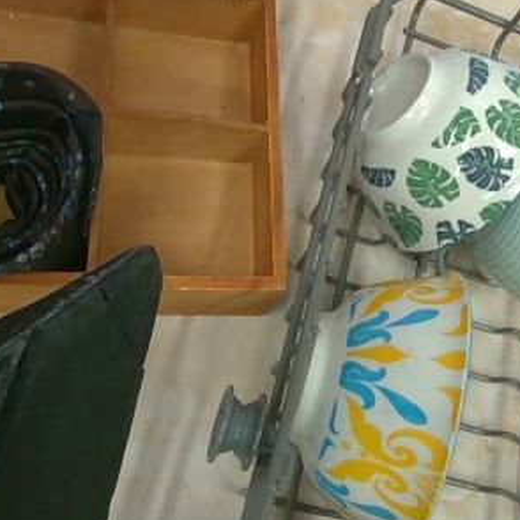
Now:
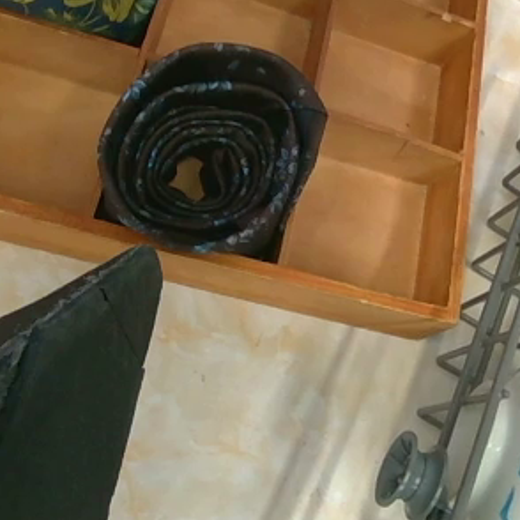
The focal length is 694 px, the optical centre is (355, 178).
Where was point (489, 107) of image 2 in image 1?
[306, 73]
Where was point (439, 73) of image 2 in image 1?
[248, 50]
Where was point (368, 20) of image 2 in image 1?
[160, 12]
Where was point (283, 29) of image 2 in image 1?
[75, 38]
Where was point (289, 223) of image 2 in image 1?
[92, 229]
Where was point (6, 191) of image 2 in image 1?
out of view
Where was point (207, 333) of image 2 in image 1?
hidden
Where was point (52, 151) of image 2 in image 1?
out of view
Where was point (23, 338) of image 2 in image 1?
on the gripper
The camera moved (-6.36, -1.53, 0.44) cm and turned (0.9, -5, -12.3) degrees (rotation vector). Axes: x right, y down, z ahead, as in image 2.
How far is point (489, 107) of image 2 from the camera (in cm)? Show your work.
In image 1: (306, 73)
Lens distortion: small
Without the rotation = (306, 73) rotated by (-0.9, 5, 12.3) degrees = (388, 83)
Disparity in x = 388 − 489 = -101 px
Pixels from centre = 388 − 355 = 33 px
Depth = (focal length × move right − pixels from centre × move ahead) / disparity = (694 × (-6.36) − 33 × 0.44) / (-101) = (-4413.84 − 14.52) / (-101) = -4428.36 / (-101) = 43.8 cm
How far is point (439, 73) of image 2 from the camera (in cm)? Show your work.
In image 1: (248, 50)
Lens distortion: small
Without the rotation = (248, 50) rotated by (-0.9, 5, 12.3) degrees = (337, 49)
Disparity in x = 337 − 439 = -102 px
Pixels from centre = 337 − 355 = -18 px
Depth = (focal length × move right − pixels from centre × move ahead) / disparity = (694 × (-6.36) − (-18) × 0.44) / (-102) = (-4413.84 − (-7.92)) / (-102) = -4405.92 / (-102) = 43.2 cm
